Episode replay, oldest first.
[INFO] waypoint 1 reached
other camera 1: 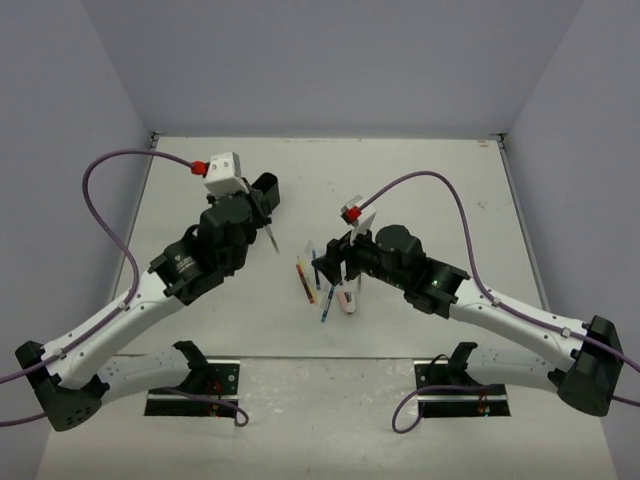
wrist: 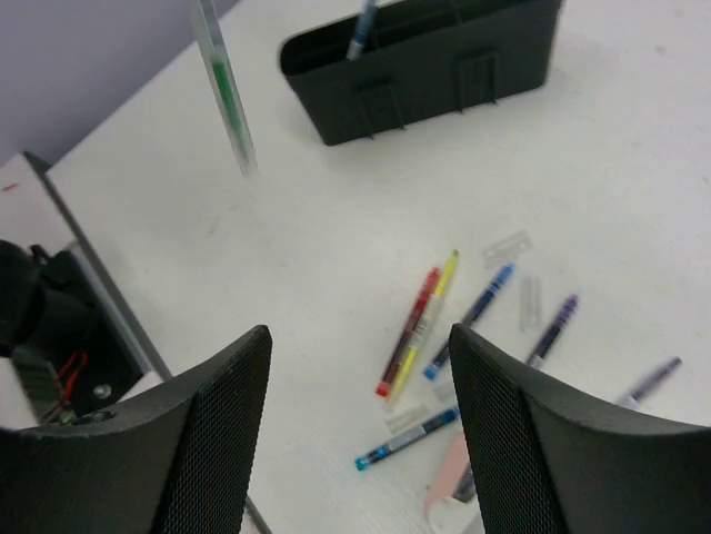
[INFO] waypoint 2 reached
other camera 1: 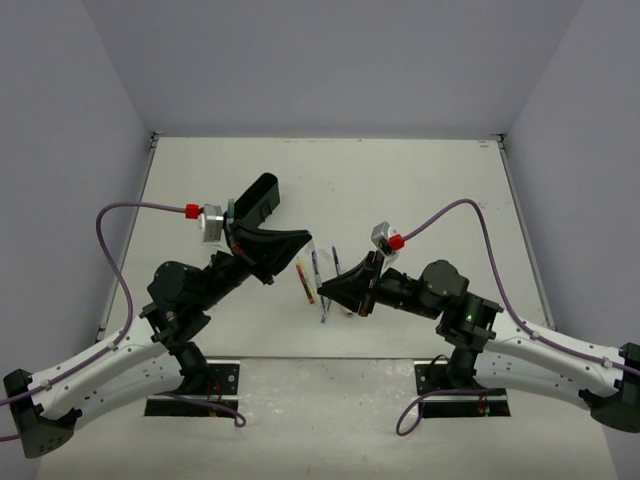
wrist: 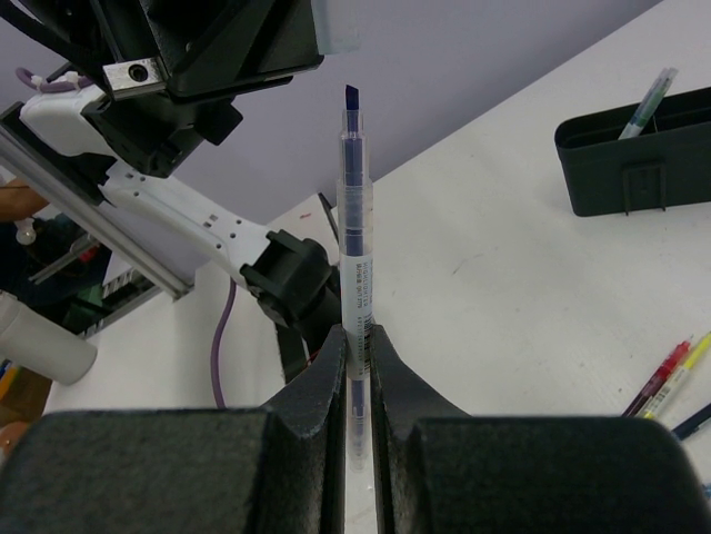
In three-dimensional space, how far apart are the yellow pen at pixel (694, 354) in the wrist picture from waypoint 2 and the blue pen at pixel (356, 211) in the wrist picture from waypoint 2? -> approx. 36.4cm
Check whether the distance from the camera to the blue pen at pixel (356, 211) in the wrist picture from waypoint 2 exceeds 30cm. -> nope
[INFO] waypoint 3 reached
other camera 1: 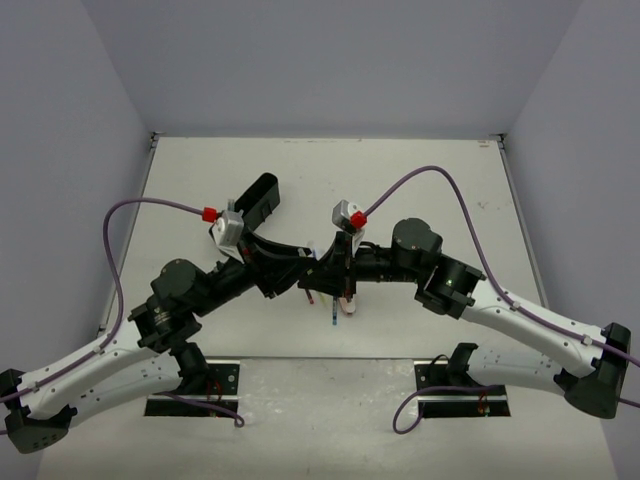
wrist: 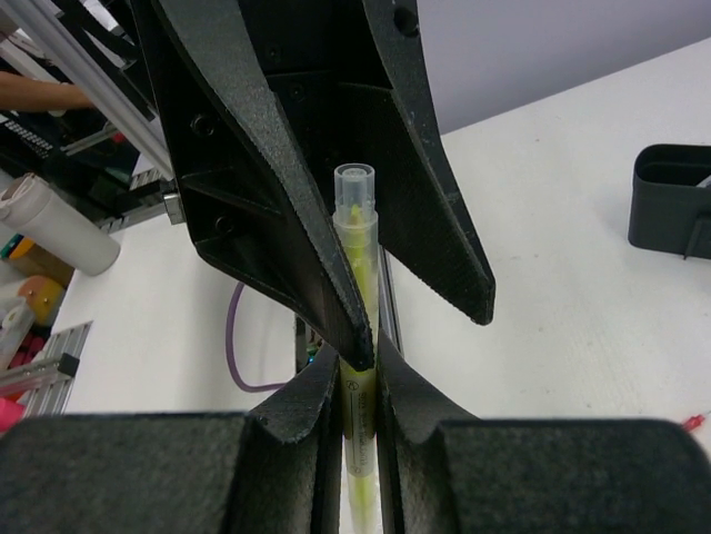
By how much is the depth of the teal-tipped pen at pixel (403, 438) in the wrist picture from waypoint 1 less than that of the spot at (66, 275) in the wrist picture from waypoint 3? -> 180.7cm
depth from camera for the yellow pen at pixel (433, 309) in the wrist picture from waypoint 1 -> approx. 36.5cm
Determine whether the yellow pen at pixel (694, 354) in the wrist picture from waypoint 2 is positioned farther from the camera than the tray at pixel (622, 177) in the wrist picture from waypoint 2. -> nope
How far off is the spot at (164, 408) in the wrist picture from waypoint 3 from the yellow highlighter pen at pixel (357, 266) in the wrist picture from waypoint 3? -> approx. 56.6cm
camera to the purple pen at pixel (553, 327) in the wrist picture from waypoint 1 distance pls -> approx. 33.4cm
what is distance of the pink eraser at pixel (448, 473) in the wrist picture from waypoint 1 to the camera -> approx. 30.1cm
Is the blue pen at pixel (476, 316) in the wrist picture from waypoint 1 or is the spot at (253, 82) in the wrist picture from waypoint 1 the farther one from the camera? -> the spot at (253, 82) in the wrist picture from waypoint 1
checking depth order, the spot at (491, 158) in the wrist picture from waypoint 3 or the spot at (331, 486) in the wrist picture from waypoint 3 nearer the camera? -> the spot at (331, 486) in the wrist picture from waypoint 3
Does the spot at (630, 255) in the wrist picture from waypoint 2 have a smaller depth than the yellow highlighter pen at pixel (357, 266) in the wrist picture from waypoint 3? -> nope
